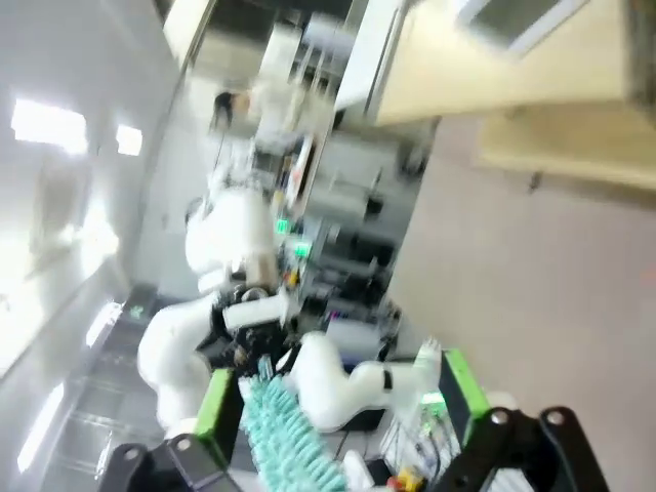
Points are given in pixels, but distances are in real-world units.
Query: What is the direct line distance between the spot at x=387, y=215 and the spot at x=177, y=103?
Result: 12.9 ft.
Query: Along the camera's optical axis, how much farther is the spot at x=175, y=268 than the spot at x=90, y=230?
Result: 8.5 ft.
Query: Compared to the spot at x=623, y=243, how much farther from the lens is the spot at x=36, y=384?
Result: 5.7 ft.
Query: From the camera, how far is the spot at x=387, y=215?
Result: 9.3 ft.
